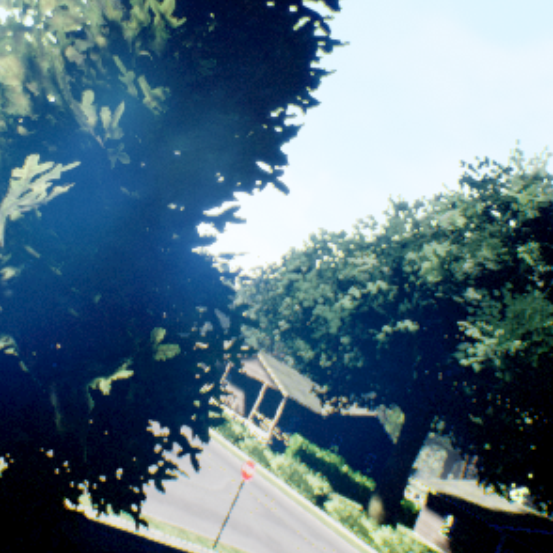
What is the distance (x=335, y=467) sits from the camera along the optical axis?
51.9 metres

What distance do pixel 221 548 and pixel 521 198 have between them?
26579mm

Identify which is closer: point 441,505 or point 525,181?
point 525,181

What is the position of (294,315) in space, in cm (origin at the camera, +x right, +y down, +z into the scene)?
(88, 229, 4319)

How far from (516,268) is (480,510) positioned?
20.4 m

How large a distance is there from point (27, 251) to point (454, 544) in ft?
164

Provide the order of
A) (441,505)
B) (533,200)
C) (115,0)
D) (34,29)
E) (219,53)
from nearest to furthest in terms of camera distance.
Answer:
(34,29), (219,53), (115,0), (533,200), (441,505)

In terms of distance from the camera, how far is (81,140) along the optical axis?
728cm

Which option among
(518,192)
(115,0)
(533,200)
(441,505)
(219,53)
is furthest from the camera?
(441,505)

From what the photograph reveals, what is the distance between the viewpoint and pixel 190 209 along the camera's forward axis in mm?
9103

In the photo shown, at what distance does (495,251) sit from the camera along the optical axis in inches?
1482

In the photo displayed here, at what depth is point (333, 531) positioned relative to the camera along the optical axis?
102ft

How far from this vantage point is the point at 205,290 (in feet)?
31.9

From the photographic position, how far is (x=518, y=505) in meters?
54.1

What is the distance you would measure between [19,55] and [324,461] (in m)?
46.5

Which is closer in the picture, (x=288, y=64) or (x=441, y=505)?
(x=288, y=64)

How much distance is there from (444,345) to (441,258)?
4.81 meters

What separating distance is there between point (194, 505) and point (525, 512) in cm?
3899

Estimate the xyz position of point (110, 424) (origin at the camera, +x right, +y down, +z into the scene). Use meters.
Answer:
(-2.29, 1.95, 8.35)

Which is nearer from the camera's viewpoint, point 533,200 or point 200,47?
point 200,47

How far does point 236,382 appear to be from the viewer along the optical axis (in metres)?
62.8

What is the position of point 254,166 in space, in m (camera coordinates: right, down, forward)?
(-0.33, -1.61, 8.64)

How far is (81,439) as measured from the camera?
642cm
